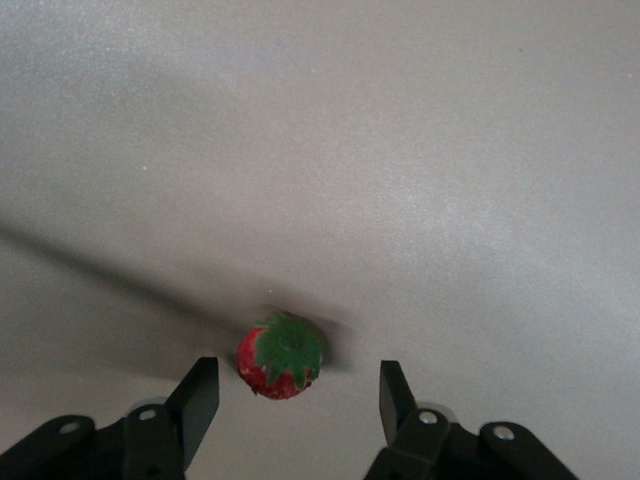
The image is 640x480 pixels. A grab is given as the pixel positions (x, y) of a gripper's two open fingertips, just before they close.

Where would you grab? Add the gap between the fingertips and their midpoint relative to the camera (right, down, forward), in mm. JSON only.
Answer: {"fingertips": [[259, 398], [297, 294]], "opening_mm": 48, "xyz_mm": [-18, 42, 158]}

